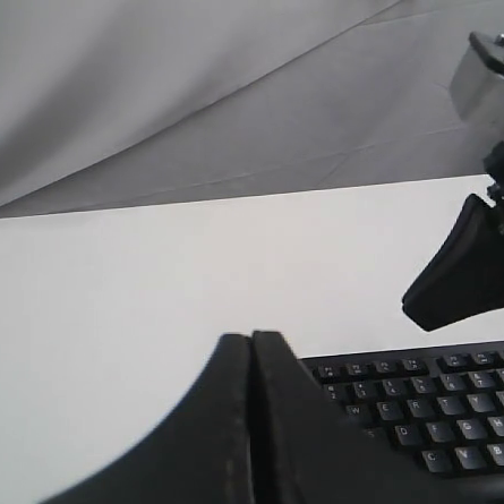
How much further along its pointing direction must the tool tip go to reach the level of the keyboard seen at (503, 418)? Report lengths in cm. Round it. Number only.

18

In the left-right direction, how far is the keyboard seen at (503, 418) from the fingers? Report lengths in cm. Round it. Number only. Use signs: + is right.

15

